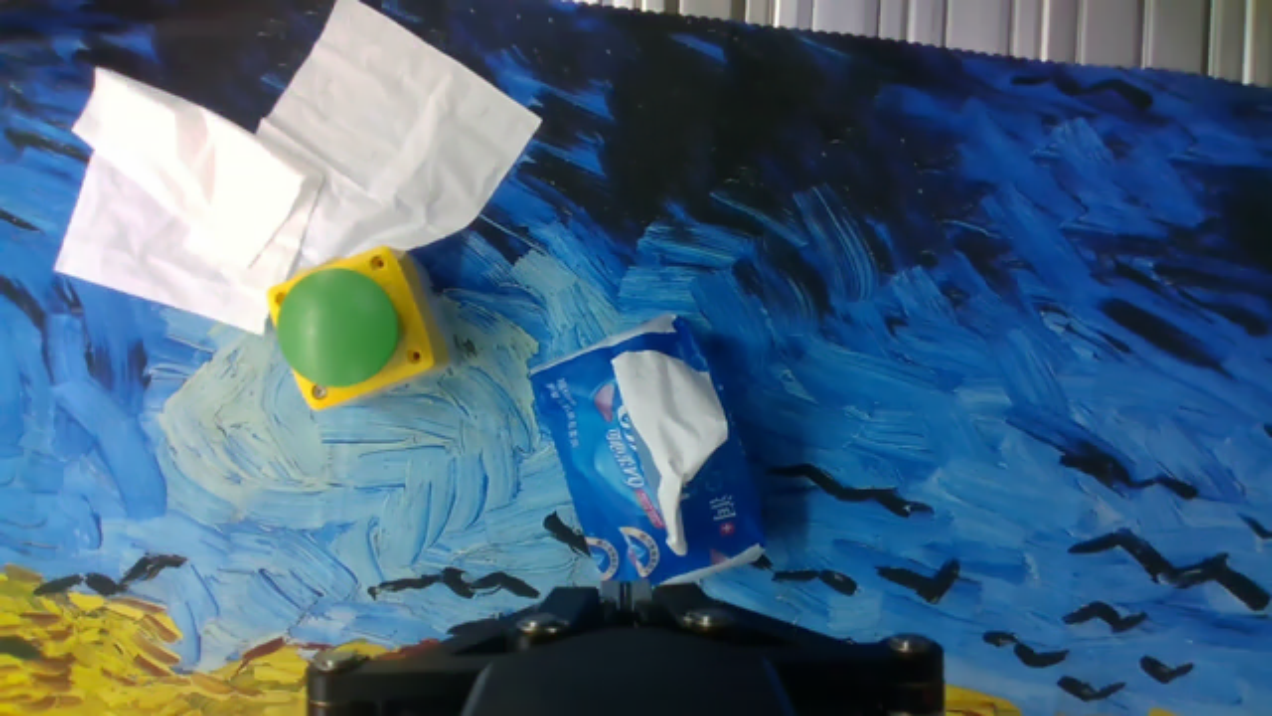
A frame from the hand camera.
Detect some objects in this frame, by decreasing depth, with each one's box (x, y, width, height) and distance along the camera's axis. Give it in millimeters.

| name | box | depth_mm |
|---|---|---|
| white tissue | [56, 155, 262, 179] | 539 |
| white tissue | [258, 0, 283, 265] | 537 |
| white tissue | [74, 70, 232, 198] | 535 |
| blue tissue pack | [531, 316, 232, 269] | 482 |
| white tissue | [610, 350, 119, 207] | 464 |
| green push button | [276, 268, 123, 120] | 448 |

